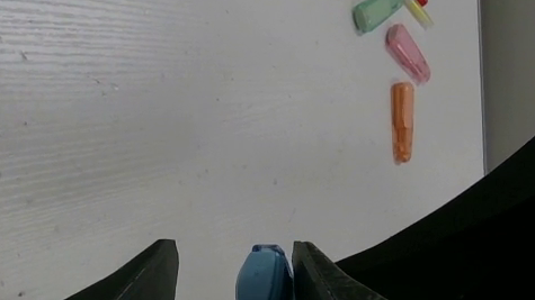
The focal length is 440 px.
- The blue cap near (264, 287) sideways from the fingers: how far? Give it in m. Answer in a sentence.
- Measured sideways from the fingers, the position of the blue cap near (264, 287) is 0.010 m right.
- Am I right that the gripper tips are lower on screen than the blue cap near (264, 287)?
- No.
